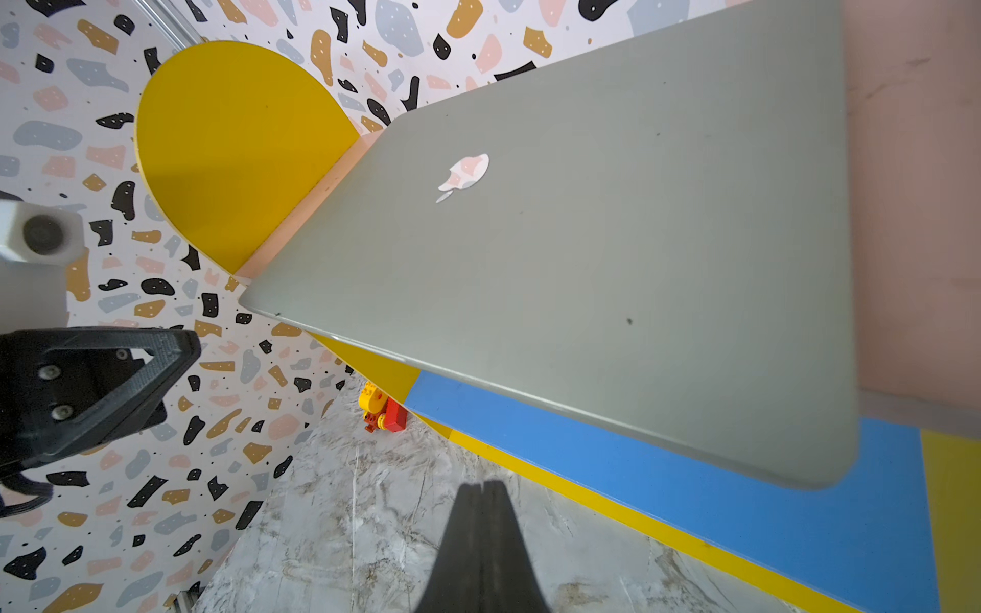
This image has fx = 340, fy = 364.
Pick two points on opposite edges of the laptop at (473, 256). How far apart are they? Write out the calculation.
Real size ≈ 29.3 cm
Edges: (269, 265), (849, 241)
Apparent size = √((849 - 269)² + (265 - 241)²) = 580 px
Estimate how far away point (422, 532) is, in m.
0.52
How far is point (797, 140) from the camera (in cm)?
11.0
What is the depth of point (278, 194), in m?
0.34
